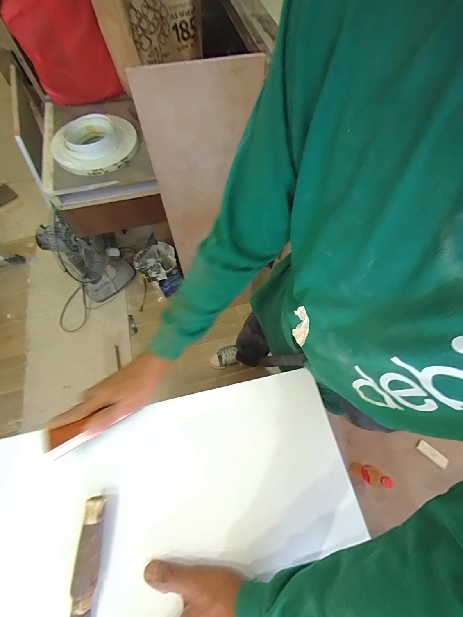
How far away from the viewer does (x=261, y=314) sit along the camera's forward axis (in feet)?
1.970

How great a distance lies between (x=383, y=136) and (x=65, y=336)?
1.676 metres

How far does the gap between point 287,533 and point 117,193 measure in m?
0.988

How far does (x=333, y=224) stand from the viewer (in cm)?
23.1

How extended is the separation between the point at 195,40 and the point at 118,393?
1270 millimetres

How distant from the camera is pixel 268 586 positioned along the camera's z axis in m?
0.288

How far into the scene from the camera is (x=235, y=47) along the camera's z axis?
110.2 centimetres

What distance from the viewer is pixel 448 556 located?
210 millimetres

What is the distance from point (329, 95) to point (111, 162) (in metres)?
0.827

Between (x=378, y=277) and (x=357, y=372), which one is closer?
(x=378, y=277)

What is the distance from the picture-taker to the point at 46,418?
1274mm

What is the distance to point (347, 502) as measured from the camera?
37.1 centimetres

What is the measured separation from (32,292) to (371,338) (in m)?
1.766

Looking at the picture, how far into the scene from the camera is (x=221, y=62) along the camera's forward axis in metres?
0.632

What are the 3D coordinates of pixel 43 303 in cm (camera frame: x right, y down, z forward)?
(-111.2, -3.0, 144.1)

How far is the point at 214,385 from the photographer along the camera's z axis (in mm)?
1329

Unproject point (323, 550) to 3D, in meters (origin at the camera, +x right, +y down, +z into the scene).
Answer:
(0.132, 0.346, 0.348)

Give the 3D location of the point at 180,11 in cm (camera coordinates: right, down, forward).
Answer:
(-17.4, -102.0, 83.8)

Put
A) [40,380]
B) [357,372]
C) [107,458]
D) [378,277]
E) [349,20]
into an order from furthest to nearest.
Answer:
[40,380], [107,458], [357,372], [378,277], [349,20]

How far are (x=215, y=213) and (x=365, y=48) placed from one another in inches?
30.17

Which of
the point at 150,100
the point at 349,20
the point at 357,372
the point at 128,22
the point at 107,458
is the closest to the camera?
the point at 349,20

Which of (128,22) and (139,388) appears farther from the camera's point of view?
(128,22)

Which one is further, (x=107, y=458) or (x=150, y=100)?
(x=150, y=100)
